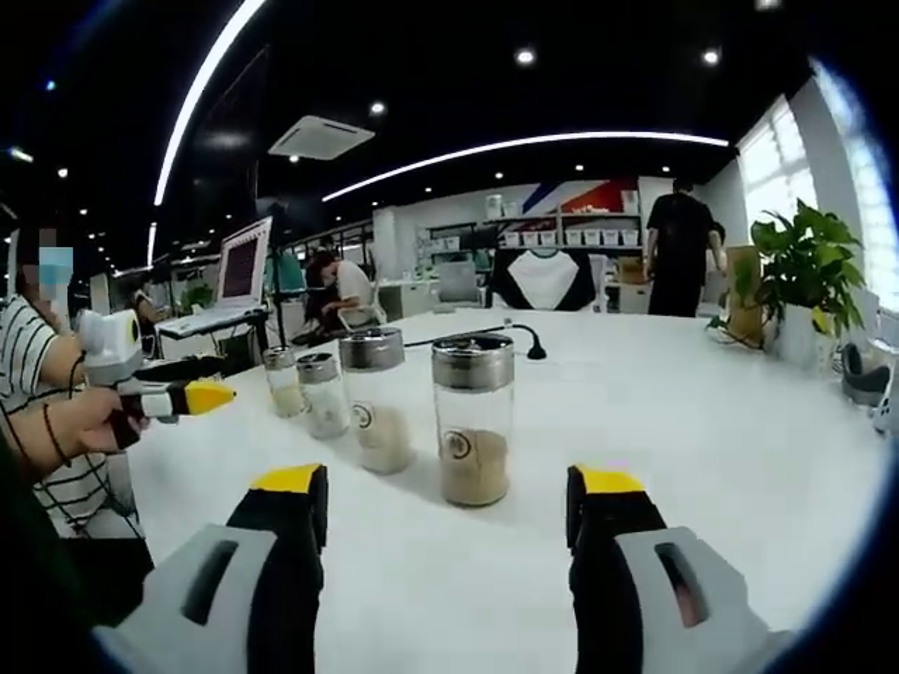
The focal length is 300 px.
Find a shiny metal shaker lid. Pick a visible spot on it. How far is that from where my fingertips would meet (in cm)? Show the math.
Where the fingertips would meet: at (470, 457), depth ~ 12.8 cm
Shiny metal shaker lid: at (475, 364), depth ~ 16.8 cm
Forward = object depth - fingertip depth = 16.8 - 12.8 = 4.0 cm
Right of the fingertips ~ 0.5 cm
Down from the fingertips ~ -4.0 cm
Distance = sqrt(forward**2 + right**2 + down**2) = sqrt(4.0**2 + 0.5**2 + (-4.0)**2) = 5.7 cm
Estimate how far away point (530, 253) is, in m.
1.289
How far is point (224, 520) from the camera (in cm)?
15.2
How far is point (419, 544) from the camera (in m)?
0.160
